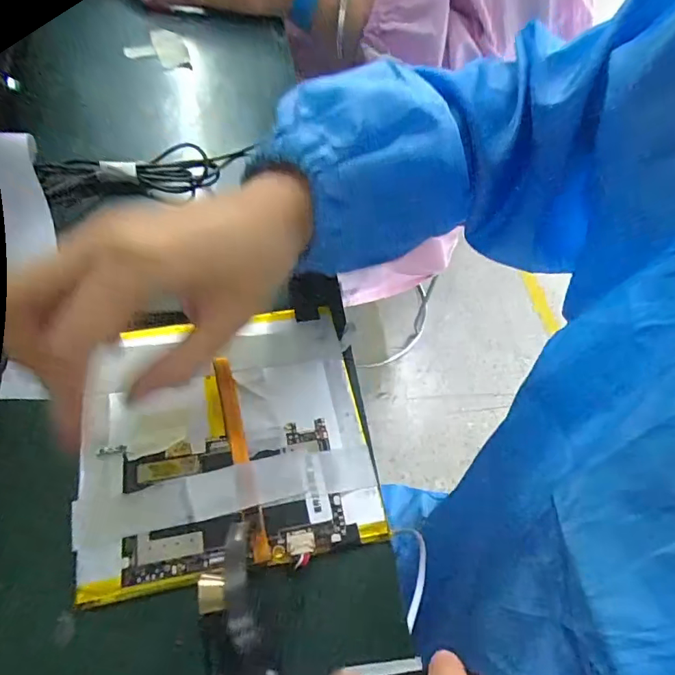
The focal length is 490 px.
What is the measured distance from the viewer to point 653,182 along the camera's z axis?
236 mm

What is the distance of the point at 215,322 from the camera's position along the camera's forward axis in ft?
0.621

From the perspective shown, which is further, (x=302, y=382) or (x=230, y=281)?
(x=302, y=382)

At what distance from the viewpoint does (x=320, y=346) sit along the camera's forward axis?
0.861 ft

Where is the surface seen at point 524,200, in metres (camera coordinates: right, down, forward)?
(0.121, -0.088, 0.316)

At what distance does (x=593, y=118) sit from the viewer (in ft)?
0.837

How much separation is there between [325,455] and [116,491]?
9.2 centimetres

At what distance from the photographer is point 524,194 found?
0.312 meters

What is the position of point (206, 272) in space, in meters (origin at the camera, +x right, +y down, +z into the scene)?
(-0.050, -0.025, 0.184)

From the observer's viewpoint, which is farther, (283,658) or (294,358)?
(294,358)

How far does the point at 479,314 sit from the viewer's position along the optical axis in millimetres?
1210

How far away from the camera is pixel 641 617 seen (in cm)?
18.7

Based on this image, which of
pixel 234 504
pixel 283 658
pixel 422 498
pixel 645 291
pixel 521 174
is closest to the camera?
pixel 283 658

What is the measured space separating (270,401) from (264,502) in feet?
0.165

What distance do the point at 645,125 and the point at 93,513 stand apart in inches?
12.07

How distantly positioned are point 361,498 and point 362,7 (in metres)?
0.443

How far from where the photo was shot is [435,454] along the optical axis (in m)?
1.000

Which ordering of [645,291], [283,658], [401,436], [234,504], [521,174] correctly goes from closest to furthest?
[283,658] < [234,504] < [645,291] < [521,174] < [401,436]

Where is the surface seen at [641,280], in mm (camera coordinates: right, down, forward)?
(148, -28, 236)

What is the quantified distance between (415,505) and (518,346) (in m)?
0.827

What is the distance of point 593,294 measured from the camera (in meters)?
0.294

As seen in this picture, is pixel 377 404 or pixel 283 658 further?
pixel 377 404
